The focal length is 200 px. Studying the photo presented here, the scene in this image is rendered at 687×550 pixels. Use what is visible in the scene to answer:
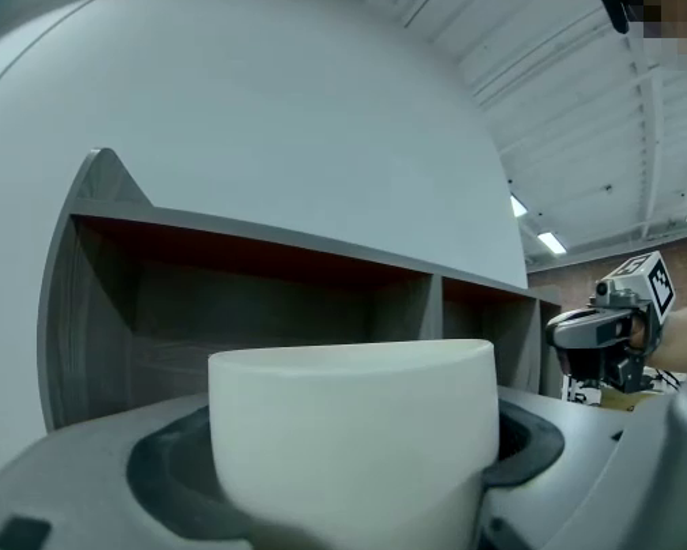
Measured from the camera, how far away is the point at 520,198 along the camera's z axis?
2048mm

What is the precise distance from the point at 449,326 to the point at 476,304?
0.10 m

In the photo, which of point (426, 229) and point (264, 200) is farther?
point (426, 229)

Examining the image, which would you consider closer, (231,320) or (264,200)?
(231,320)

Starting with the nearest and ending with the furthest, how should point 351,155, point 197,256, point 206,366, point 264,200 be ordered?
1. point 197,256
2. point 206,366
3. point 264,200
4. point 351,155

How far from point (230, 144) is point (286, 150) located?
0.292ft

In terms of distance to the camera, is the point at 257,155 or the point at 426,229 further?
the point at 426,229

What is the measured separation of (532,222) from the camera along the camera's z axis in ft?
8.10

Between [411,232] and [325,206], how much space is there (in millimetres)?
172

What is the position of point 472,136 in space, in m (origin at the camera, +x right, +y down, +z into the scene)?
(0.486, -0.536, 0.627)

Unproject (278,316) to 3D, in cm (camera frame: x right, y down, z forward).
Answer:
(-8.4, 5.3, 25.4)

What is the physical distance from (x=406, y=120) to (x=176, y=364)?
0.68m

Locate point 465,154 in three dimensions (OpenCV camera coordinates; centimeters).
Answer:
(39.3, -39.8, 55.9)

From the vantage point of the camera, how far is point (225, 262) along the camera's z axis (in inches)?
7.46

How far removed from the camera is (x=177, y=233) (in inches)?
4.77

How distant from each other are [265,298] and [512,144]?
6.630ft

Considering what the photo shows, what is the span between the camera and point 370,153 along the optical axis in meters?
0.38

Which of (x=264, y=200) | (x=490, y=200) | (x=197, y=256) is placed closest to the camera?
(x=197, y=256)

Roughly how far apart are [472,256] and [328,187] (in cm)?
37.8

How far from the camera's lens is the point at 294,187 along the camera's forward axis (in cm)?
30.2

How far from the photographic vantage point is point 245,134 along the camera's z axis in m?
0.28

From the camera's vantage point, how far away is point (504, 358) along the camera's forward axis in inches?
13.78

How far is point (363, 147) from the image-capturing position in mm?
377
